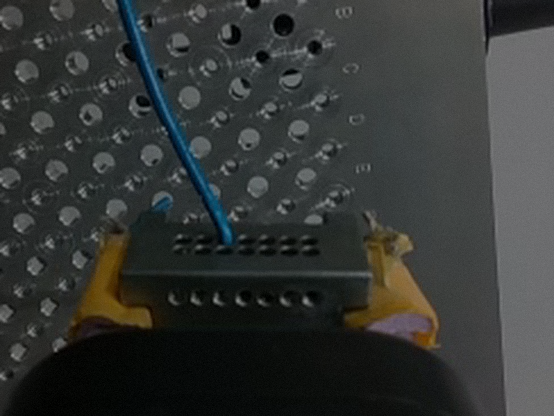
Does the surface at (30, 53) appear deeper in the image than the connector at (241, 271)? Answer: yes
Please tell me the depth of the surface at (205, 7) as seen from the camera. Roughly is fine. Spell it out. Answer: twenty-eight centimetres
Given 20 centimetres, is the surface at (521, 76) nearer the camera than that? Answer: no
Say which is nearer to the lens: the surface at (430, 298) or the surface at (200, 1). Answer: the surface at (200, 1)
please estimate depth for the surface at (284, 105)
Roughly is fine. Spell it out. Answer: twenty-nine centimetres
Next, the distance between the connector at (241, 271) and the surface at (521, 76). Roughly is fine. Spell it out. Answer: twenty-five centimetres
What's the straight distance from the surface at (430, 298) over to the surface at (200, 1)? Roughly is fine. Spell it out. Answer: seventeen centimetres
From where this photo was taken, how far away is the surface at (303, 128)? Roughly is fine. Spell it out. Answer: twenty-nine centimetres
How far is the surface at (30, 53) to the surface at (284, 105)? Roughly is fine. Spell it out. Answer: ten centimetres
